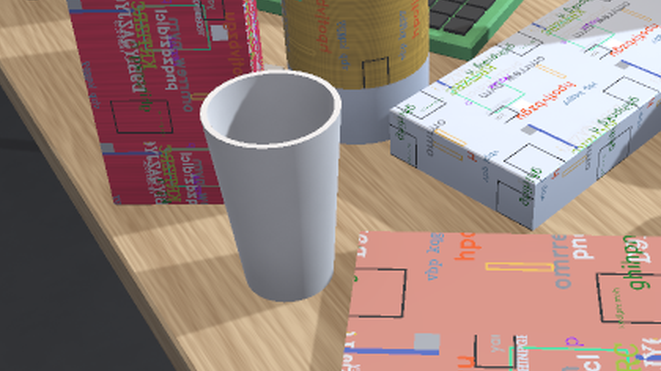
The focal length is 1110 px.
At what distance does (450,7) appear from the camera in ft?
2.543

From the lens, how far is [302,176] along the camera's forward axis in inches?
20.44

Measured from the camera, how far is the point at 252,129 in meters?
0.566

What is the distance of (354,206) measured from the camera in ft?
2.077

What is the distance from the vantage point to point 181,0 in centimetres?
56.2

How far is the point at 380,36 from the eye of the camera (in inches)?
25.07

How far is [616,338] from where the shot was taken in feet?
1.718

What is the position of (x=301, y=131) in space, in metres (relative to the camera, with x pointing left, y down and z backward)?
(0.015, -0.027, -0.567)

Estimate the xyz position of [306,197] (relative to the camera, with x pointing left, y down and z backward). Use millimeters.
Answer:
(11, 6, -529)

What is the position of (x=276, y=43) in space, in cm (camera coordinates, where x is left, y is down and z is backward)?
(3.8, -9.9, -78.2)

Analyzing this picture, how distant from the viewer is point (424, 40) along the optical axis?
0.665m

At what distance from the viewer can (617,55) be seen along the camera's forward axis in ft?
2.235
